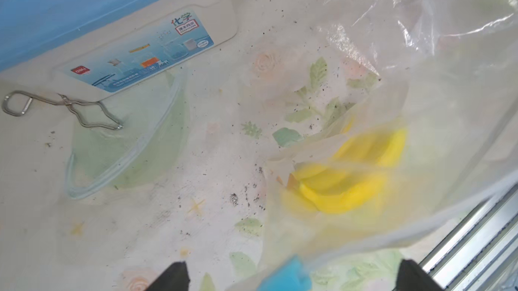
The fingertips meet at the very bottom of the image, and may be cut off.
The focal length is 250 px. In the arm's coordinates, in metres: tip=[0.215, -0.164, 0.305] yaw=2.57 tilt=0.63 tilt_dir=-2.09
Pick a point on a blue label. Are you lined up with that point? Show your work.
Blue label: at (169, 42)
Where the gripper would land if it went straight down: (303, 202)
Error right in the image ~ -0.188 m
Error up in the image ~ 0.215 m
Image right, in the arm's axes = (cos(yaw), sin(yaw)) = (cos(2.57), sin(2.57)) = (-0.841, 0.541)
Image up, in the arm's axes = (-sin(yaw), cos(yaw)) = (-0.541, -0.841)
Move = error right * image right + error up * image up = -0.188 * (-0.841, 0.541) + 0.215 * (-0.541, -0.841) = (0.042, -0.283) m
Target = tip + move = (0.215, -0.164) + (0.042, -0.283) = (0.257, -0.447) m
Length of the move = sqrt(0.042**2 + (-0.283)**2) = 0.286 m
Lined up (within 0.02 m)? 0.286 >= 0.02, so no
